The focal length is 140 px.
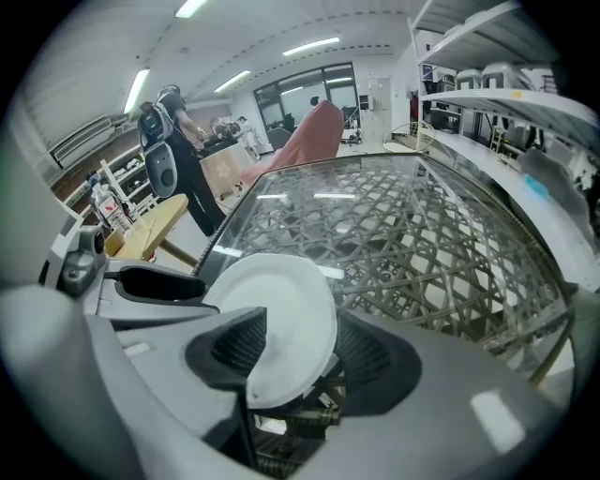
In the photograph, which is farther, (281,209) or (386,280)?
(281,209)

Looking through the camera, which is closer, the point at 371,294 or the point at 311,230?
the point at 371,294

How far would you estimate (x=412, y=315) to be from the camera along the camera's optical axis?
11.6 centimetres

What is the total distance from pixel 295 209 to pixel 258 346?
0.23 metres

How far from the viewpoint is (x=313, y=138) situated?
24.10 inches

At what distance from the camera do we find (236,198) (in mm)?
1961

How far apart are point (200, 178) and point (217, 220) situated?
1.487ft

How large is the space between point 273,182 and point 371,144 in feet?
12.20

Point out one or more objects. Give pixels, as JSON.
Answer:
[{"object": "plate", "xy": [280, 319]}]

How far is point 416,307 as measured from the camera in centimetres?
11.8

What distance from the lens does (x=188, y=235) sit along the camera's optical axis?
1599 mm

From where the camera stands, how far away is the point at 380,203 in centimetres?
24.3

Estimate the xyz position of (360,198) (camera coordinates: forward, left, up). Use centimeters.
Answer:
(26.6, -11.7, 8.2)

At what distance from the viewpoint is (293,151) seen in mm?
667

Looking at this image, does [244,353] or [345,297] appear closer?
[244,353]

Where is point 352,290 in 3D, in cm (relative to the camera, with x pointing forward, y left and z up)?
(15.0, -5.6, -5.9)

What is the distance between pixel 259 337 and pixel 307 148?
782 millimetres

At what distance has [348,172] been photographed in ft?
1.16
